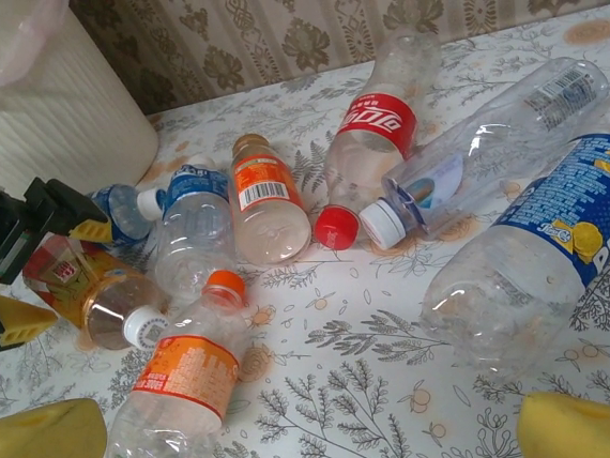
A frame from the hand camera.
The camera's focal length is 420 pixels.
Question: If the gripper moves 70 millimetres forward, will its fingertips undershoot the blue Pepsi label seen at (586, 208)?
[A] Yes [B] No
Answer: A

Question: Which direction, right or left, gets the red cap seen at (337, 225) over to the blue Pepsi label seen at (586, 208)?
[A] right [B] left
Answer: A

